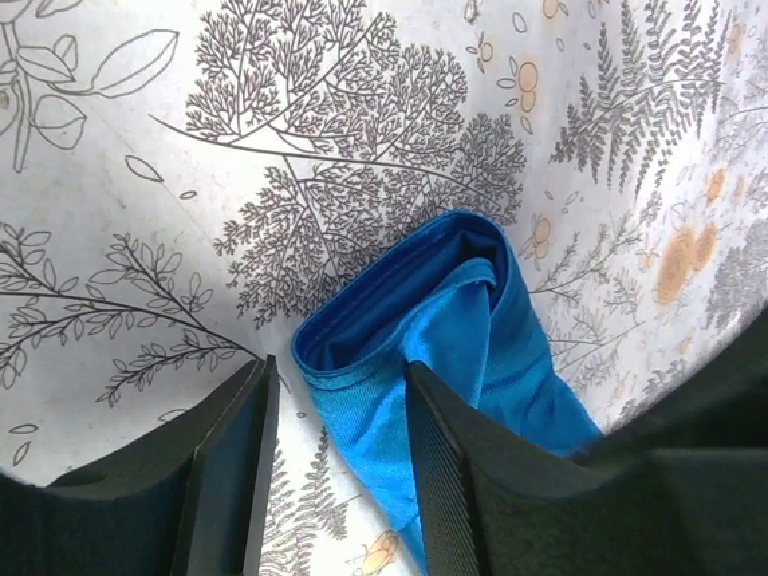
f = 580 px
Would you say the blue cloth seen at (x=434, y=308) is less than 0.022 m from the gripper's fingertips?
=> No
